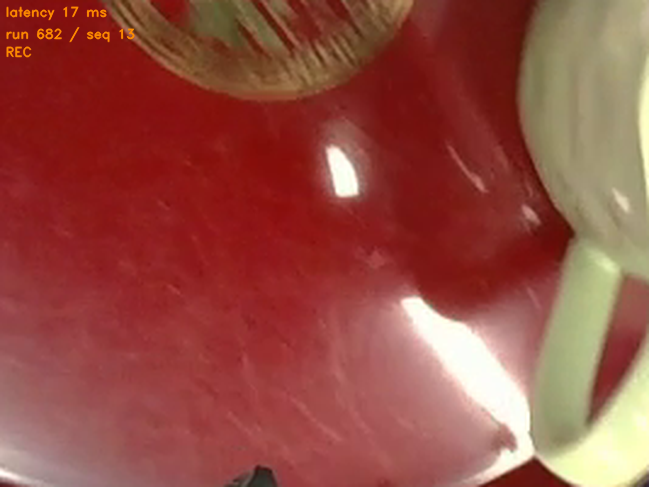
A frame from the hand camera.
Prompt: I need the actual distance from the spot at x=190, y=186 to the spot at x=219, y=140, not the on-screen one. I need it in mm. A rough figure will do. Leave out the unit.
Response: 12

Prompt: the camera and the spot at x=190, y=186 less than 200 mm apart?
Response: No

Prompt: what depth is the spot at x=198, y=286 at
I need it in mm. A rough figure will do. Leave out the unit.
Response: 250

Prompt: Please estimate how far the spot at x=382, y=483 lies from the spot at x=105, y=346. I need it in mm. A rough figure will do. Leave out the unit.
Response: 73

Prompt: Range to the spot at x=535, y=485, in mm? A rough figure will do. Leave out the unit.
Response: 253

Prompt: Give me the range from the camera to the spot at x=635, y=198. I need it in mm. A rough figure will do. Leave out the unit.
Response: 171

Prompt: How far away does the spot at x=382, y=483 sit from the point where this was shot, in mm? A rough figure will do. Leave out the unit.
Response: 261

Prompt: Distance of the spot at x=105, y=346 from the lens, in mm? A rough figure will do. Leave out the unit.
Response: 250

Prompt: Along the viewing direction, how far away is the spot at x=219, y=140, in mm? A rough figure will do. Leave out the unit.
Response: 244

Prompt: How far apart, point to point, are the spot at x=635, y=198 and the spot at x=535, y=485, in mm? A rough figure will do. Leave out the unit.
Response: 107

